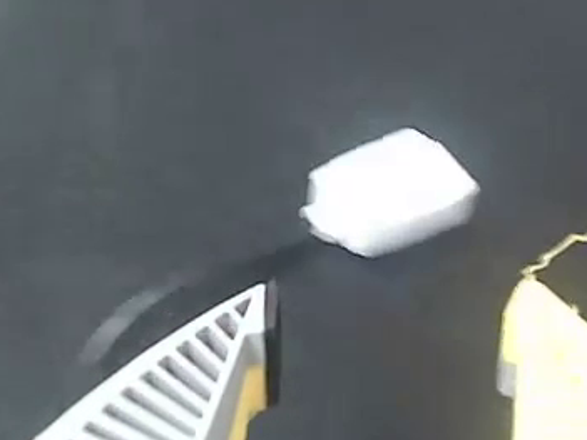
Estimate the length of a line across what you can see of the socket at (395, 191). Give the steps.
Actual span ≈ 6.2 cm
Edge pixels: (310, 229), (458, 164)
Span in the image = √((458 - 310)² + (229 - 164)²) = 162 px
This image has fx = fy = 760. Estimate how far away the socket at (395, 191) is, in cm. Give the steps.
Distance = focal length × actual span / span in the image = 760 × 6.2 / 162 = 29.1 cm
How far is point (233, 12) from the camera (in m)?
0.37
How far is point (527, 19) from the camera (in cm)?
39.2
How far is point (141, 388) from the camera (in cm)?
9.9
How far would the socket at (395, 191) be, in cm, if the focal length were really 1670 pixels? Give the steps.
Distance = focal length × actual span / span in the image = 1670 × 6.2 / 162 = 63.9 cm
